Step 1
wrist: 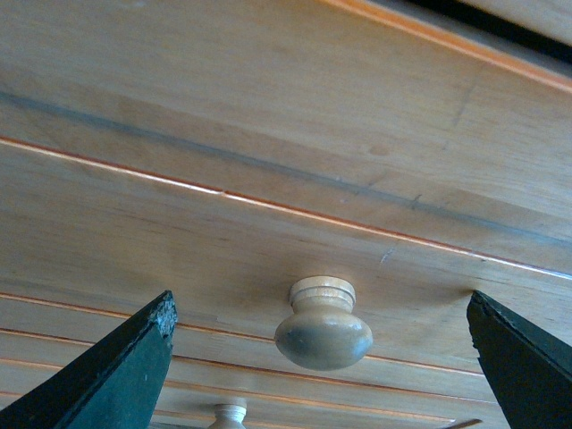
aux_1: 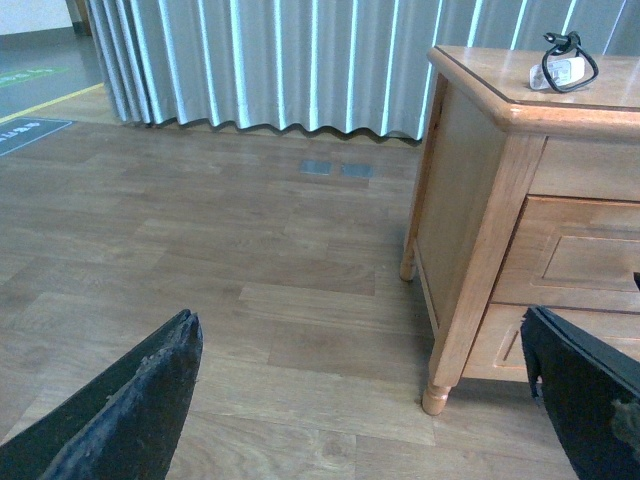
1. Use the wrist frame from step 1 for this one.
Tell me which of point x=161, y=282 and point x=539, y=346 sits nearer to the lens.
Closer: point x=539, y=346
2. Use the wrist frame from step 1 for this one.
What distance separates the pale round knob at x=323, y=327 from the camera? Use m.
It's 0.085 m away.
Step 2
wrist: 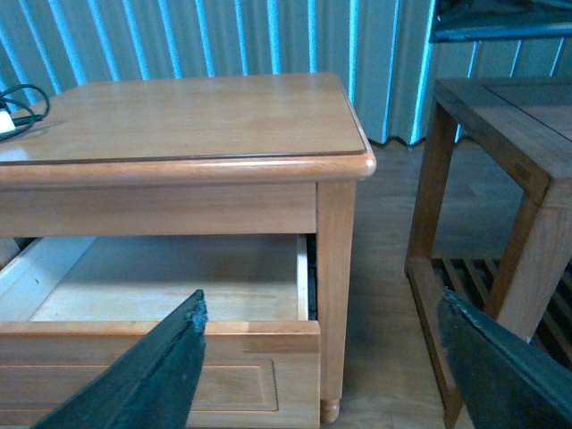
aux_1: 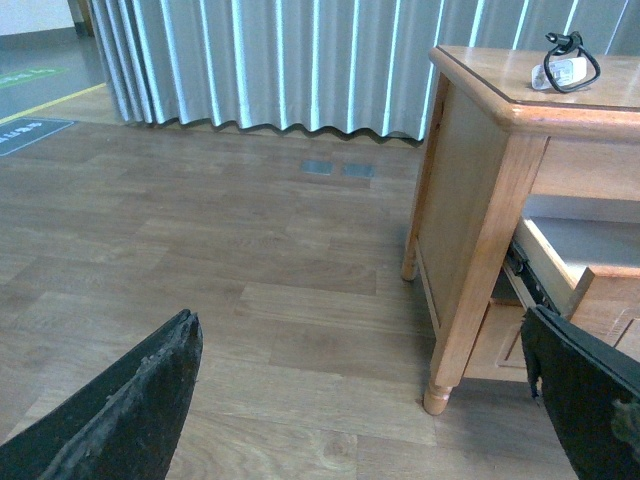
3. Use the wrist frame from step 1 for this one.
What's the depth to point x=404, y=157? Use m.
That's 0.066 m.
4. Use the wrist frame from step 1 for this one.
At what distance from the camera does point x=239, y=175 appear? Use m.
Looks like 0.071 m.
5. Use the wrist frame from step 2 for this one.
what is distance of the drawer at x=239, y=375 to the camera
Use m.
Roughly 0.303 m from the viewpoint.
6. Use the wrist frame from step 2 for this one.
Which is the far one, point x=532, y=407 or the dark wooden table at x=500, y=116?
The dark wooden table at x=500, y=116, I'd say.
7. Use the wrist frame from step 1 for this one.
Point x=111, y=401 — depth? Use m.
Around 0.070 m.
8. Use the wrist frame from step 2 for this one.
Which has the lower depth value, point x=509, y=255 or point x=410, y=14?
Point x=509, y=255, I think.
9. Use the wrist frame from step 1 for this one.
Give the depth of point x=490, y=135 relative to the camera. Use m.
Close to 0.062 m.
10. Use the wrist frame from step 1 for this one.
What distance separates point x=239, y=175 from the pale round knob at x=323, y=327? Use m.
0.041 m or so.
